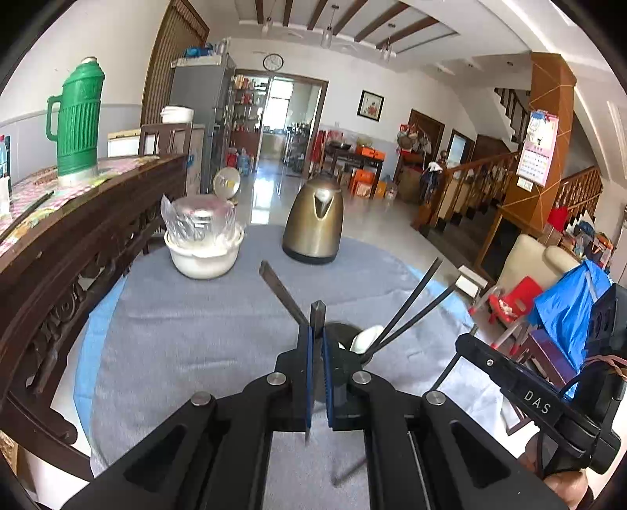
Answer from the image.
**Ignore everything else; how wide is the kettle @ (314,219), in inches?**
about 5.5 in

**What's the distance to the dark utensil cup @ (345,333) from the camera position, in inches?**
about 12.4 in

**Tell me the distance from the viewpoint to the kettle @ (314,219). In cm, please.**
about 57.7 cm

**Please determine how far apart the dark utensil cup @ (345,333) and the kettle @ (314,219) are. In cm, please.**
about 33.6 cm

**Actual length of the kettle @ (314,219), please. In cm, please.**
about 24.1 cm

